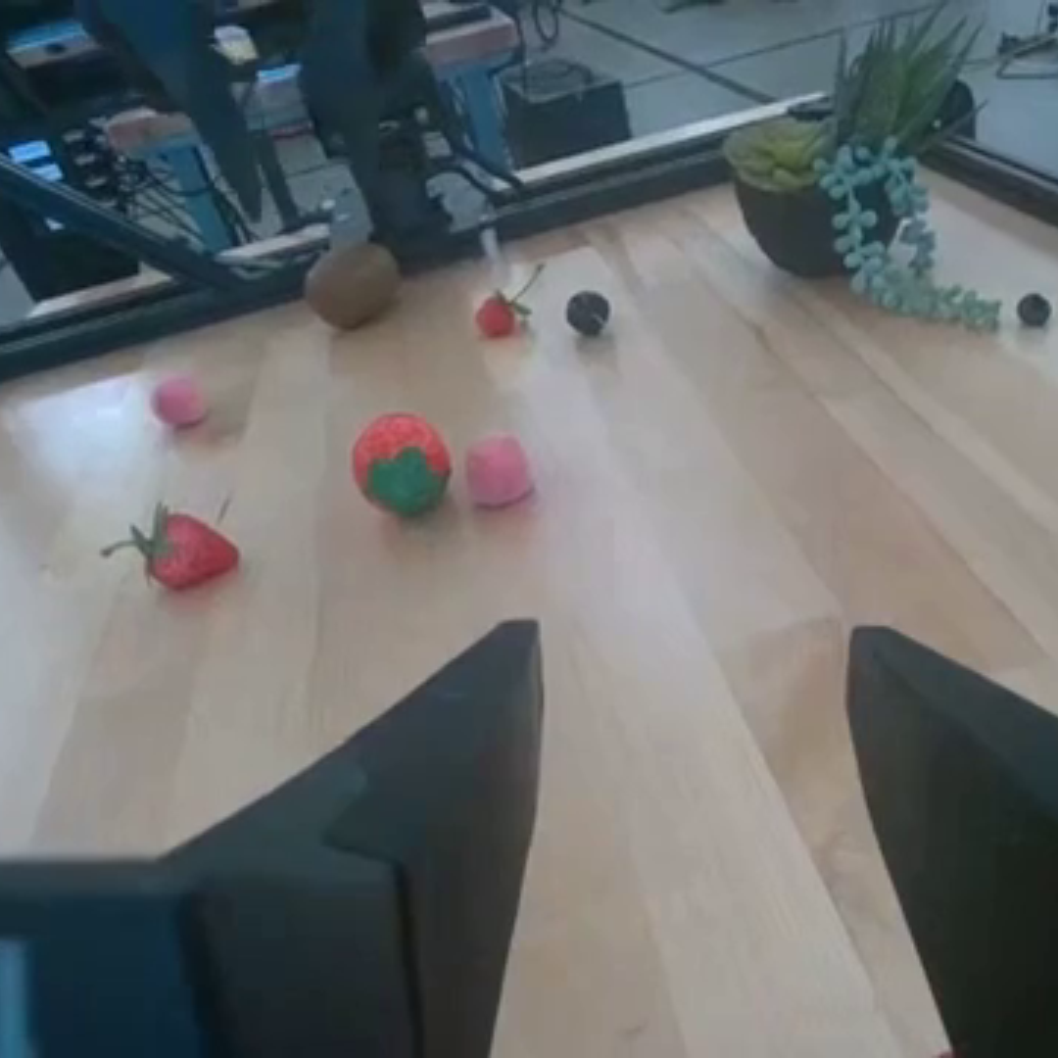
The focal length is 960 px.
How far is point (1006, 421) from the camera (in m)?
0.39
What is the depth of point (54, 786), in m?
0.32
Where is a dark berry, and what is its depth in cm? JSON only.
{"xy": [592, 310], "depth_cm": 53.0}
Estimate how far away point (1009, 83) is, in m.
3.36
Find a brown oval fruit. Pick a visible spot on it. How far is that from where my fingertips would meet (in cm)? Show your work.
Where the fingertips would meet: at (702, 687), depth ≈ 10.9 cm
Brown oval fruit: at (357, 274), depth ≈ 61.0 cm
Ahead = object depth − fingertip depth = 61.0 − 10.9 = 50.1 cm
Right of the fingertips ≈ -17.2 cm
Down from the fingertips ≈ -17.8 cm
Distance = √(ahead² + right² + down²) = √(50.1² + (-17.2)² + (-17.8)²) = 55.9 cm
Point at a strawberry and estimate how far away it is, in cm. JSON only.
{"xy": [186, 553], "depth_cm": 40.1}
